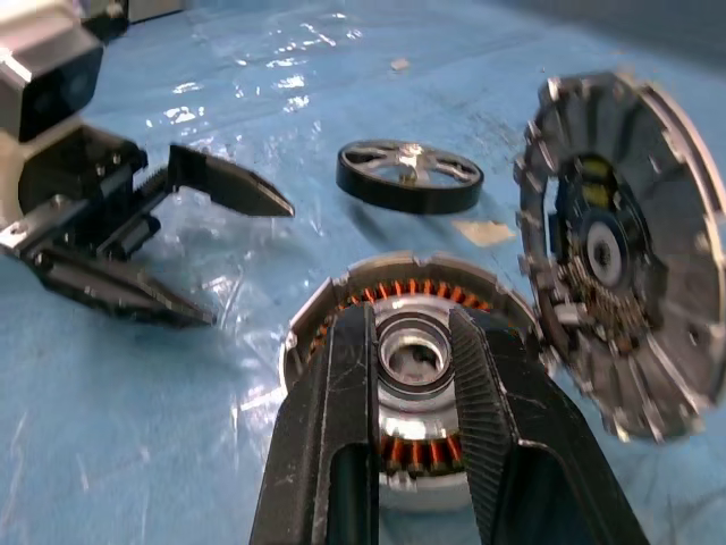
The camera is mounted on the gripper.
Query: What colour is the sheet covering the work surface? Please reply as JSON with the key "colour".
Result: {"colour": "blue"}
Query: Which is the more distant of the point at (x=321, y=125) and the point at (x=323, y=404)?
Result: the point at (x=321, y=125)
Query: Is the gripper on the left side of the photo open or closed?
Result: It's open.
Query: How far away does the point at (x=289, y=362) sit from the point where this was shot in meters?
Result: 0.158 meters
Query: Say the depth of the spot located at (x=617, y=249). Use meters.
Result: 0.109 meters
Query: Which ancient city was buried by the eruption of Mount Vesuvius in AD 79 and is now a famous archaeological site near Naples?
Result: Pompeii was buried by the eruption of Mount Vesuvius in AD 79.
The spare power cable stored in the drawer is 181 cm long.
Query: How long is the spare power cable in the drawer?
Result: The spare power cable is 181 cm long.
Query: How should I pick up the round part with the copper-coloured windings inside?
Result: By its outer rim, avoiding the windings.
